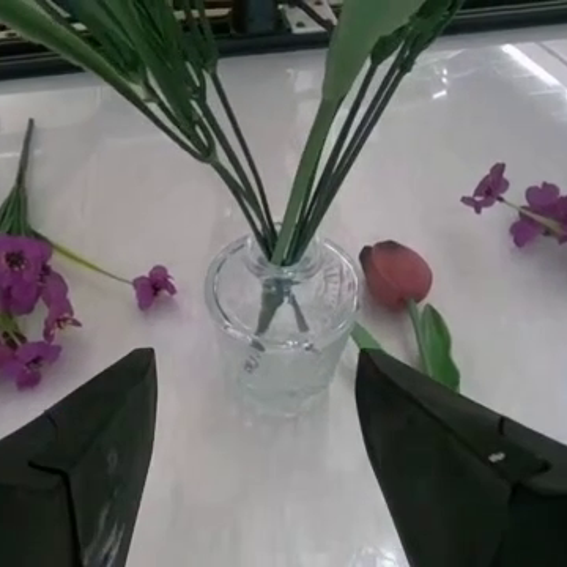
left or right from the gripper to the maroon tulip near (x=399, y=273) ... Right.
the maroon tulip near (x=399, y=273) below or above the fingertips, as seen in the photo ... Above.
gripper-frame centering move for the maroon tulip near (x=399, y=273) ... Right 98 mm, down 41 mm.
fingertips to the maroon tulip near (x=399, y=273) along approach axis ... 185 mm.
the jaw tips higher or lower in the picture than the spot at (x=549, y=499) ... Higher.
